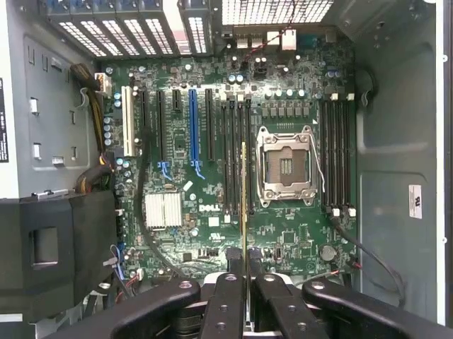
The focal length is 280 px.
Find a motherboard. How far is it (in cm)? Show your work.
Position in the image: (252, 165)
Edge pixels: (115, 161), (355, 153)
Apparent size = √((355 - 115)² + (161 - 153)²) = 240 px
True size ≈ 30.3 cm
Depth = focal length × true size / apparent size = 280 × 30.3 / 240 = 35.4 cm
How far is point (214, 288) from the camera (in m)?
0.107
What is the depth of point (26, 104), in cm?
22.6
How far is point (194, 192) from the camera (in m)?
0.358
